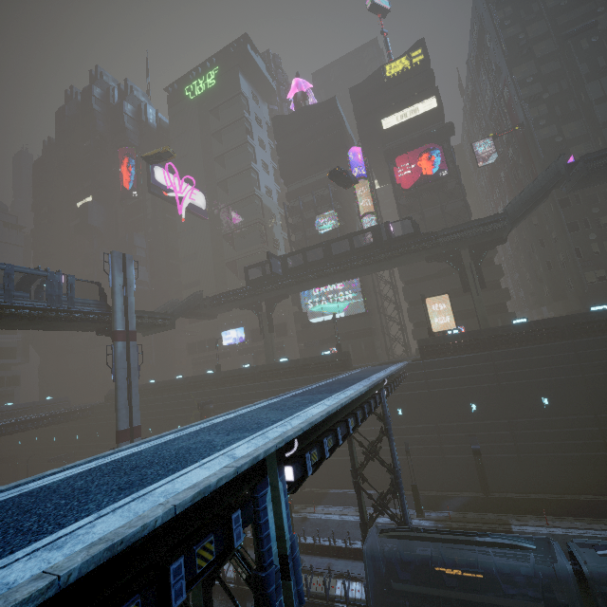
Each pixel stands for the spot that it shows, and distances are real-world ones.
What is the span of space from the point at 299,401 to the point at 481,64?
60516 mm

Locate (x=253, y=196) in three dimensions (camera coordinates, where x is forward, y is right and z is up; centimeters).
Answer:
(6081, -998, 2138)

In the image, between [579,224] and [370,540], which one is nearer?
[370,540]

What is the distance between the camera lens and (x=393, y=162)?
150ft

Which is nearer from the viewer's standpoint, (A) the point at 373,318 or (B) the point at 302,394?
(B) the point at 302,394

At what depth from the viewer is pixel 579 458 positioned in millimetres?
24344

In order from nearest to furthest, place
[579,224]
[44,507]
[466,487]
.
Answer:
[44,507]
[466,487]
[579,224]

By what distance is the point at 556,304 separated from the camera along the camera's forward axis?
41.3 m

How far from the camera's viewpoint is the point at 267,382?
3719 cm

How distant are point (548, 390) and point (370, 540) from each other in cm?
2101

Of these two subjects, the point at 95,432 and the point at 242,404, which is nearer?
the point at 242,404

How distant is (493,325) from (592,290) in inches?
391

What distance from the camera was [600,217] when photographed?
3438 cm

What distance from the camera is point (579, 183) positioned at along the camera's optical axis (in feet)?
95.3

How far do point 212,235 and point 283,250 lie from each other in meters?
15.0

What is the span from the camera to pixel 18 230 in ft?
262

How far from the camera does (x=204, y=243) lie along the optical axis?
64.2 meters

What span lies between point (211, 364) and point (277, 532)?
185 ft

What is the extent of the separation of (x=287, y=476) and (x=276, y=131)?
5811cm

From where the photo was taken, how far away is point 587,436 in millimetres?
24297

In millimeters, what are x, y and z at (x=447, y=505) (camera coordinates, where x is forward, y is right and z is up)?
(23828, 11281, -15898)

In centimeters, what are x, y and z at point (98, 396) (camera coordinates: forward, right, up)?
(7225, -4888, -2224)

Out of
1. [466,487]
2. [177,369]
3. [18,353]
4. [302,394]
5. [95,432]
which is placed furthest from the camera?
[18,353]
